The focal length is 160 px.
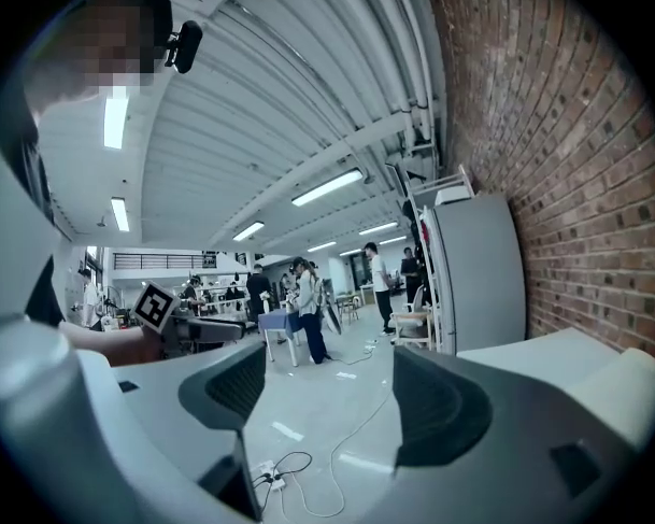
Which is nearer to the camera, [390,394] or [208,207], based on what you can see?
[390,394]

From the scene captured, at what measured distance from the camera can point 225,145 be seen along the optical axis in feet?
5.200

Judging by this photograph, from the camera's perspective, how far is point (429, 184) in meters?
1.384

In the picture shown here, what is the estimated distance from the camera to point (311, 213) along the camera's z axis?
391.1 centimetres

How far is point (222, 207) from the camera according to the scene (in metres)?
2.825

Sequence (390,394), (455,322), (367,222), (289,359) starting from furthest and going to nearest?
(367,222) > (289,359) > (390,394) > (455,322)

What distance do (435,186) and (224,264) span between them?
4.859 meters

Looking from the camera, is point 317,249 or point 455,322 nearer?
point 455,322

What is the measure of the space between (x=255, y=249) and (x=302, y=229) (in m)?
1.446

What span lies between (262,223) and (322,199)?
1.369m

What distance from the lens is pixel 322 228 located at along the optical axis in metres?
4.490

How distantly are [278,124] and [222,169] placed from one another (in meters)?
1.088

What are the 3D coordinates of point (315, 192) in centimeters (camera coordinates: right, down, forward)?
(-18.1, -108.4, 238.8)

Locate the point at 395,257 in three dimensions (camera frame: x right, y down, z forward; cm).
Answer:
(207.2, -13.5, 473.7)

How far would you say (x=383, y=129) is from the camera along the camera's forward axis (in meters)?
1.580

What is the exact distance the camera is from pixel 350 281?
4498mm

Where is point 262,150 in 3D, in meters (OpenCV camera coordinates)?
(-0.859, -1.504, 1.835)

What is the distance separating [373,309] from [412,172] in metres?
3.947

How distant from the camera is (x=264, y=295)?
8.224 feet

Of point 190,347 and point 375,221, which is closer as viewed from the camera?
point 190,347

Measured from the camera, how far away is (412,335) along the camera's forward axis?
1.572 m

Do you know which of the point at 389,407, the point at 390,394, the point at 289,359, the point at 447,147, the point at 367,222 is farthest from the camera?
the point at 367,222

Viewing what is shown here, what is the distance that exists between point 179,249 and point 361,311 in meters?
5.571
